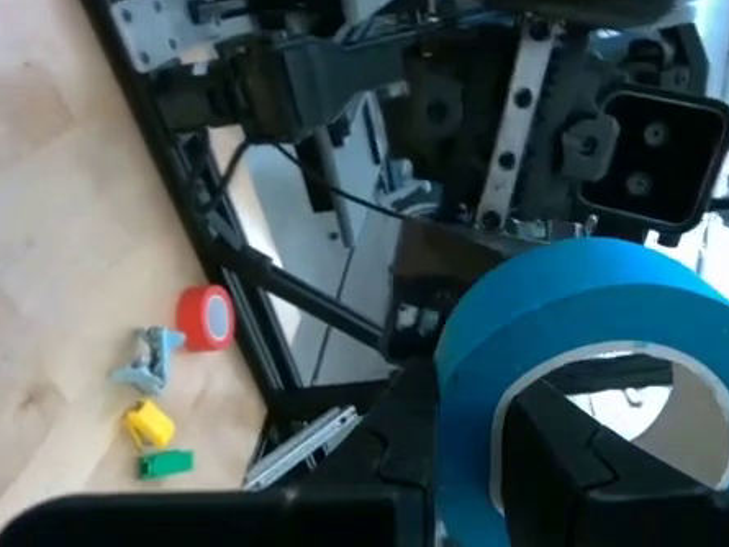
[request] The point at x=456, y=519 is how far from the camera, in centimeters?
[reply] approx. 9.1 cm
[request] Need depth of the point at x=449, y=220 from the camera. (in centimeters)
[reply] approx. 19.2 cm
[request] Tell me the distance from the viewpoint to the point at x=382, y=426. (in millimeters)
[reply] approx. 75 mm
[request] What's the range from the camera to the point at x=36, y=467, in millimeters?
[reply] approx. 328 mm
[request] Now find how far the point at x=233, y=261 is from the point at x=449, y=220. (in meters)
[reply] approx. 0.378 m
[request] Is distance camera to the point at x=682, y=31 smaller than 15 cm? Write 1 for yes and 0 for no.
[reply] 0
